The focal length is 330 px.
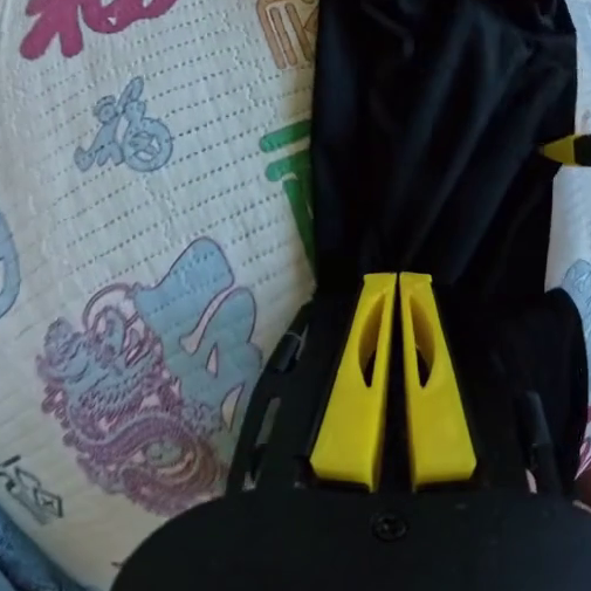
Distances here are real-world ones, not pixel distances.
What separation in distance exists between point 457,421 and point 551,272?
0.213 metres

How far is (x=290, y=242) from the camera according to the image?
0.158 meters

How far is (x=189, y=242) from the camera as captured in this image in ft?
0.491

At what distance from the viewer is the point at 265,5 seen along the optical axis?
0.133m

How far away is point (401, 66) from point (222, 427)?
0.667ft

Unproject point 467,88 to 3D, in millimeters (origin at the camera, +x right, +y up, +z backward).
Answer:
(80, 105, -128)

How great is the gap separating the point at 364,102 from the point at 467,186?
7.0 cm

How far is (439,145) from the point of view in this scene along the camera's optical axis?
5.44 inches

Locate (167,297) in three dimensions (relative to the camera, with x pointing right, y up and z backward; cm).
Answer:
(-6.0, -0.2, -15.2)

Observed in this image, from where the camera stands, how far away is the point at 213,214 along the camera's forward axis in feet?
0.490

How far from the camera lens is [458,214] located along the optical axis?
0.151 meters

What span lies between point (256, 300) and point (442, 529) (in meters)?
0.128

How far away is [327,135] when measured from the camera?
0.477 ft

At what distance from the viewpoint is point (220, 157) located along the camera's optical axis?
0.146m

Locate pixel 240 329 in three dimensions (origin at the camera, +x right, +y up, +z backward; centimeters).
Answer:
(-2.7, -1.6, -16.1)

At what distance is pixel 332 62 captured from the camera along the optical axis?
0.138 meters

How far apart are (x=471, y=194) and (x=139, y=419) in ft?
0.677

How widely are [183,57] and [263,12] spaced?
0.048 meters
